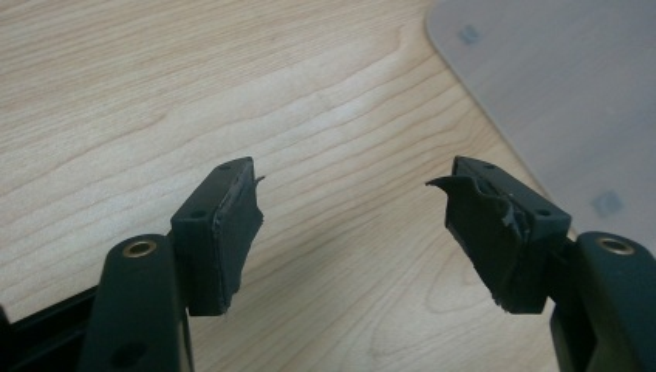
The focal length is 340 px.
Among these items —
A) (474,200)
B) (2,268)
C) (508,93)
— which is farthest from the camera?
(508,93)

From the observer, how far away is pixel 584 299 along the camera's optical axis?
0.060 m

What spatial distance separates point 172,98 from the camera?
0.151 meters

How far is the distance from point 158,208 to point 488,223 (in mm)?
120

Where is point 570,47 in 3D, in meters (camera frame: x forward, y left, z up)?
(0.209, -0.152, 0.087)

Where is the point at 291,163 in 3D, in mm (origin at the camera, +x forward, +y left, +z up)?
(151, 16, 10)

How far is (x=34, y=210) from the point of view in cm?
12.7

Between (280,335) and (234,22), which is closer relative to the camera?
(280,335)

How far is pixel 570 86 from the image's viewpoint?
0.197 meters

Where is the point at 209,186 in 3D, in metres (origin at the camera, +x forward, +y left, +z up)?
(0.088, 0.031, 0.000)

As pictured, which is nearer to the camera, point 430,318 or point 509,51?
point 430,318

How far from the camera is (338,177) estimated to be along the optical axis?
0.153 meters

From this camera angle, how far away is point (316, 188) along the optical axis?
0.491 ft

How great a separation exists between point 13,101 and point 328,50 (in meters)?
0.140

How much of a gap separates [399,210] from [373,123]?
4.5 cm

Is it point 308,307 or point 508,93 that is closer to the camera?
point 308,307

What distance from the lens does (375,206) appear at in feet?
0.498

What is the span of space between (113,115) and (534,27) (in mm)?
241

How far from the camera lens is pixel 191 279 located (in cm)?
7.6

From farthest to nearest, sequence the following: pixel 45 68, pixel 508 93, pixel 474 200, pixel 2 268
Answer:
pixel 508 93
pixel 45 68
pixel 2 268
pixel 474 200

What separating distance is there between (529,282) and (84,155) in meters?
0.161

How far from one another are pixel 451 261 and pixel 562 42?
0.540ft

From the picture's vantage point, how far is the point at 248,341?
12.6 centimetres
